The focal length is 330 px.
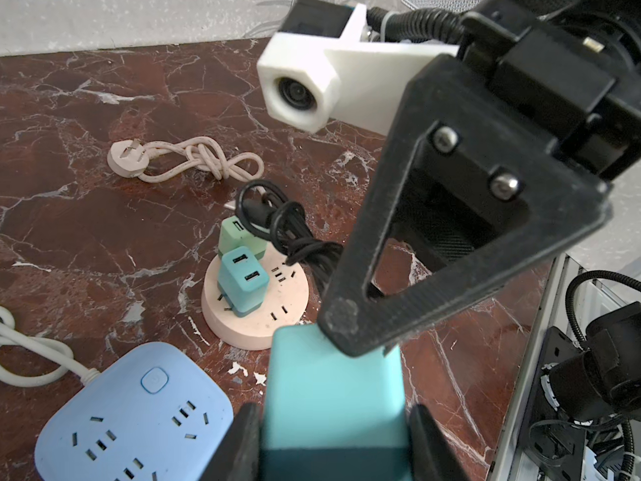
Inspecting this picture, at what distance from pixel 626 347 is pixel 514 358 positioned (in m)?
0.134

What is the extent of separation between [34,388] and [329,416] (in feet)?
0.904

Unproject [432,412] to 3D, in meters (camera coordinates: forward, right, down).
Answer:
(0.346, 0.119, 0.168)

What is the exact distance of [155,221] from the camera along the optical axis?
37.1 centimetres

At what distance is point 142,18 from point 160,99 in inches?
6.91

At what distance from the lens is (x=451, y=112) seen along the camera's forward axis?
0.097 metres

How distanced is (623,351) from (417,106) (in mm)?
366

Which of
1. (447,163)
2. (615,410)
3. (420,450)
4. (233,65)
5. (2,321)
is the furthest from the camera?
(233,65)

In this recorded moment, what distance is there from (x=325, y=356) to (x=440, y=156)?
66mm

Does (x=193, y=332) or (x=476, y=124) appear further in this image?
(x=193, y=332)

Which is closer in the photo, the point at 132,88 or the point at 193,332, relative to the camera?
the point at 193,332

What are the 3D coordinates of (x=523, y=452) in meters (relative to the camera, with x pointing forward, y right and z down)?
(0.349, 0.220, 0.213)

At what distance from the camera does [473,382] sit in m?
0.382

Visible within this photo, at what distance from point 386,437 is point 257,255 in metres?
0.268

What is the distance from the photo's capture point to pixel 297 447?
0.280ft

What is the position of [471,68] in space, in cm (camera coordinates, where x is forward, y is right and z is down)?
(10.3, 4.9, -5.2)

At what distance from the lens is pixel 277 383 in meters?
0.094

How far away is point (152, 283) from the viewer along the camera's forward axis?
1.086 feet

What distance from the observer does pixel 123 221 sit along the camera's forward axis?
358mm

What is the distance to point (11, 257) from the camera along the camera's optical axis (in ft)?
1.002

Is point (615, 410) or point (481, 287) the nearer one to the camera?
point (481, 287)

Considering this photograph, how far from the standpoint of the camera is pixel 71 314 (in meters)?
0.294

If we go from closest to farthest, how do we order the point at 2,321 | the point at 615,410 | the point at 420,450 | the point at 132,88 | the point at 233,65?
the point at 420,450 → the point at 2,321 → the point at 615,410 → the point at 132,88 → the point at 233,65
